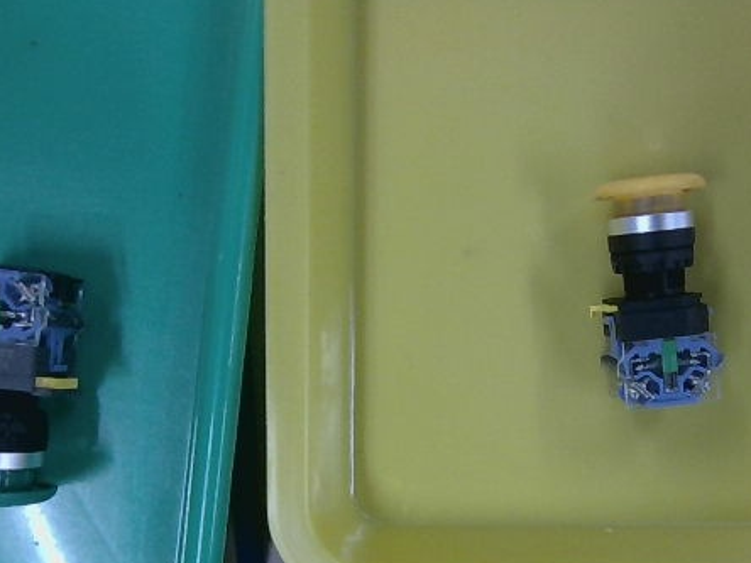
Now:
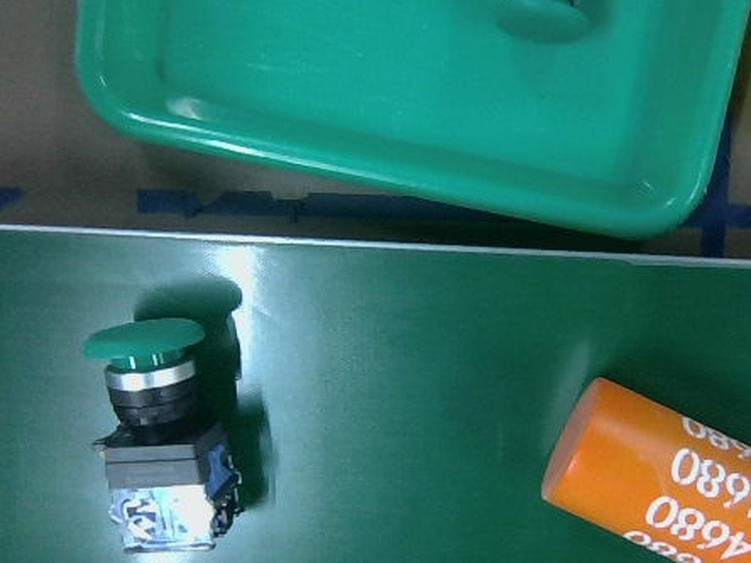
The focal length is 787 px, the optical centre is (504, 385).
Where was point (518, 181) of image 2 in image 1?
out of view
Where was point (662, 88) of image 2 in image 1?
[172, 526]
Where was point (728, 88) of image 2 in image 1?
[216, 549]
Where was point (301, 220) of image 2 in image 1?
out of view
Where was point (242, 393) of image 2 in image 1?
out of view
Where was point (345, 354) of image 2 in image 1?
out of view
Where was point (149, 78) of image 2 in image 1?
out of view
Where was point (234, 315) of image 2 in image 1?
out of view
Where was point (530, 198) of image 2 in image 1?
out of view
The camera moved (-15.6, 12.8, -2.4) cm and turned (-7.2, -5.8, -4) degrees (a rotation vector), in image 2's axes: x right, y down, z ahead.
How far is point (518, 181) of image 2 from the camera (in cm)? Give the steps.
In image 1: out of view, so can't triangulate
Depth ≈ 31.7 cm
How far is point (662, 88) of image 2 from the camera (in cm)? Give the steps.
In image 1: (172, 526)
Lens distortion: small
With the camera's turn undone = (172, 526) rotated by (7.2, 5.8, 4) degrees = (261, 403)
Disparity in x = 261 - 662 = -401 px
Pixels from centre = 261 - 504 = -243 px
Depth = (focal length * move right - pixels from centre * move ahead) / disparity = (787 * (-15.6) - (-243) * (-2.4)) / (-401) = (-12277.2 - 583.2) / (-401) = -12860.4 / (-401) = 32.1 cm
